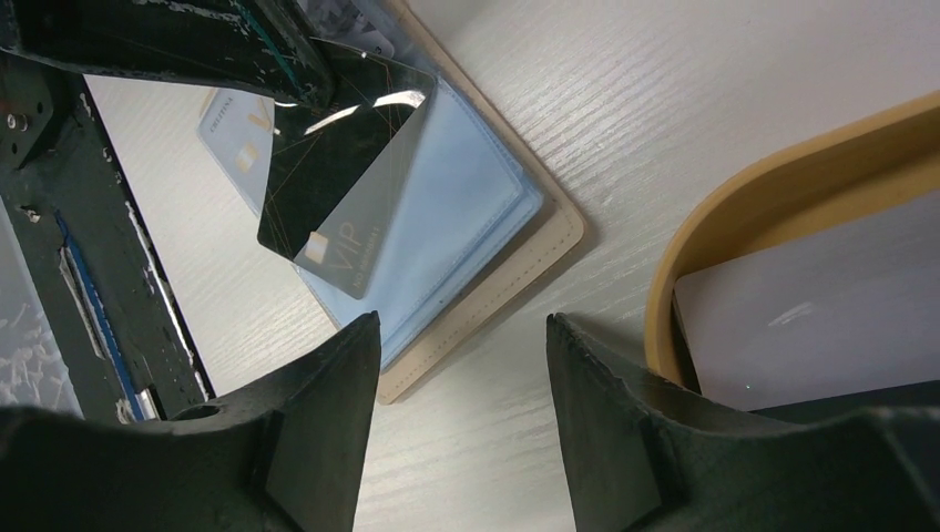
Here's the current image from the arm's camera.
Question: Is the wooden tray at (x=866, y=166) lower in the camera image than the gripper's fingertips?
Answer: No.

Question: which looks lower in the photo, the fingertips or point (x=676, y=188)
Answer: The fingertips.

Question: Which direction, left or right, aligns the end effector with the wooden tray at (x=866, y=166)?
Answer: Right.

